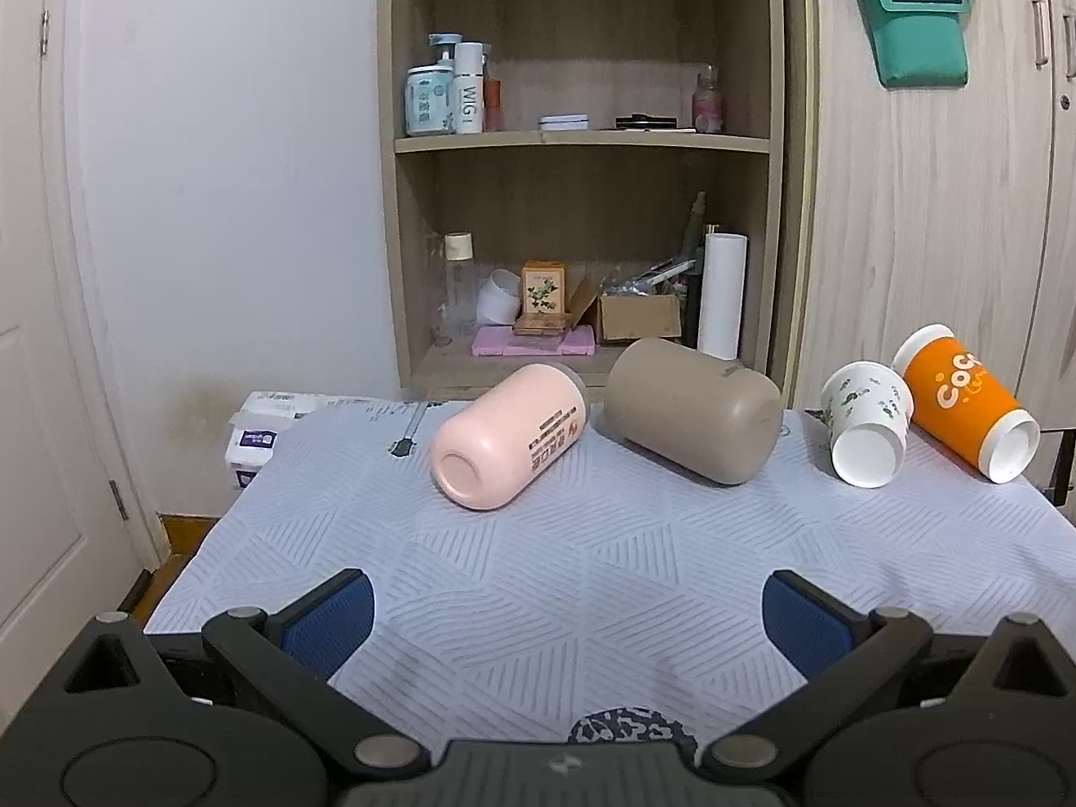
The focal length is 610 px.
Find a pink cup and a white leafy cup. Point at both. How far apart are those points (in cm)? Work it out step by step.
Pink cup: at (510, 436), depth: about 34.5 cm
White leafy cup: at (865, 423), depth: about 36.0 cm
Gap across the image: about 22.6 cm
Depth gap = 36.0 - 34.5 = 1.5 cm
Straight-line distance = sqrt(gap across the image^2 + depth gap^2) = sqrt(22.6^2 + 1.5^2) = 22.6 cm
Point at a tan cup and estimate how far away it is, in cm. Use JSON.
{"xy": [693, 411], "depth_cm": 36.5}
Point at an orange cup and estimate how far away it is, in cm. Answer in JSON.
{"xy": [967, 411], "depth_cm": 38.9}
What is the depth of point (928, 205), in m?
0.604
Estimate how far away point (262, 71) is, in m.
0.884
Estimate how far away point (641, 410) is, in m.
0.391
